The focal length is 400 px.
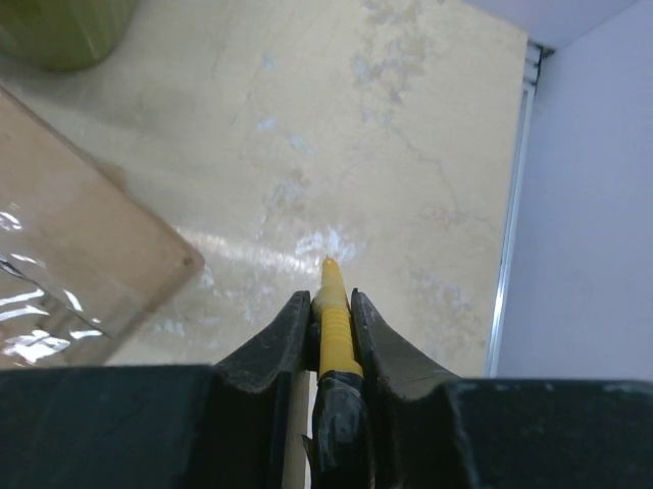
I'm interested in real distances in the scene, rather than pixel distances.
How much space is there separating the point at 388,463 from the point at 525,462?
0.04m

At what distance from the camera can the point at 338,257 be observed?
0.45m

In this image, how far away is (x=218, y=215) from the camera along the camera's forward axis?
411mm

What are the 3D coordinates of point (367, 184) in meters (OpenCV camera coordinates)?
(0.038, -0.076, 0.466)

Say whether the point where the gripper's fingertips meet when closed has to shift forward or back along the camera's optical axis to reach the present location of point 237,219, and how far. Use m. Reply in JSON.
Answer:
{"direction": "forward", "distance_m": 0.267}

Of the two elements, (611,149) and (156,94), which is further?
(611,149)

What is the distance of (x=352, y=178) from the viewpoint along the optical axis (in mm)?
460

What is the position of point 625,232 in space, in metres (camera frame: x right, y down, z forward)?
(0.314, -0.019, 0.427)

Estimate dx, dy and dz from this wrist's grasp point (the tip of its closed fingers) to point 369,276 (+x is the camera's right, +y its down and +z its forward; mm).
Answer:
(42, 12, 311)

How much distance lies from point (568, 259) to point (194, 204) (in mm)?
436

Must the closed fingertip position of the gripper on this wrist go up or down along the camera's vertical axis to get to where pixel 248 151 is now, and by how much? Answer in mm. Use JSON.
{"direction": "up", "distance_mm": 123}

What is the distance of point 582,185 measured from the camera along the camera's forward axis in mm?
492

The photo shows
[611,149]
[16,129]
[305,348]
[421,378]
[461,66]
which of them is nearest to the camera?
[421,378]

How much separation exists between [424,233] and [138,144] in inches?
12.90

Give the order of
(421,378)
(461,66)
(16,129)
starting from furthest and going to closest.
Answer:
(461,66), (16,129), (421,378)

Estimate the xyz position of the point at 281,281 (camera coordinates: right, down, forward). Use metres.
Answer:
(-0.057, 0.033, 0.427)

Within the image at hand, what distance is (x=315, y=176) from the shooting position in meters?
0.45

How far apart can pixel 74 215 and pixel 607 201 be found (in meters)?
0.56

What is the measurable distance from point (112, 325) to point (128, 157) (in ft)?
0.53

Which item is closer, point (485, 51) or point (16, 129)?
point (16, 129)

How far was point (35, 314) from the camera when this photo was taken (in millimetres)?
354

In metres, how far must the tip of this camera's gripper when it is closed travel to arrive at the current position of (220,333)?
0.29

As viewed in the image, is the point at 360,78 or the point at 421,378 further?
the point at 360,78

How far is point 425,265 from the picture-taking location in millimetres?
485

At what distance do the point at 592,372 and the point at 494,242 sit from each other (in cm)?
18.3

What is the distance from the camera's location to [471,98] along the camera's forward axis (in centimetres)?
52.2

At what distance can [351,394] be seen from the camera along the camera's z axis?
0.279 ft
